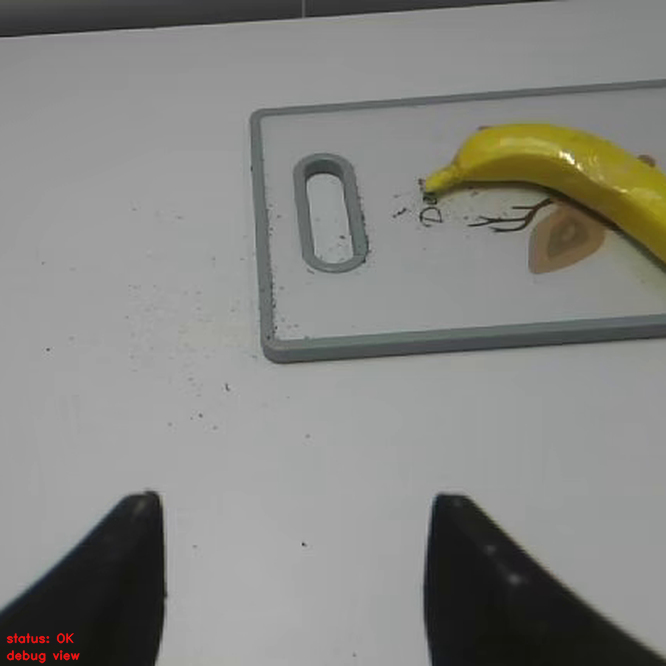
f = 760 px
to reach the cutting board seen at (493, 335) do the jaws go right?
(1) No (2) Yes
(2) Yes
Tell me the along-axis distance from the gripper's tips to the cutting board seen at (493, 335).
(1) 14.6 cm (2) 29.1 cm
(2) 29.1 cm
